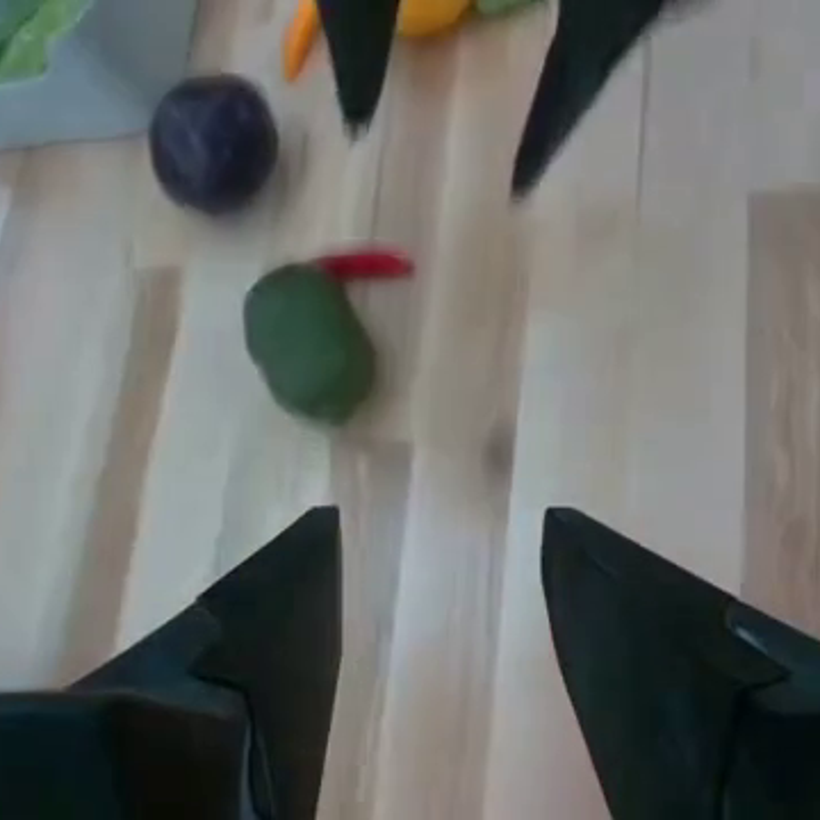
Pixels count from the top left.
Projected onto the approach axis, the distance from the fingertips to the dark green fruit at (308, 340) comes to 199 mm.
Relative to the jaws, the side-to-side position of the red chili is 13 mm left.
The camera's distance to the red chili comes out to 344 mm.
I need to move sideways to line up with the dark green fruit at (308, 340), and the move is 38 mm left.
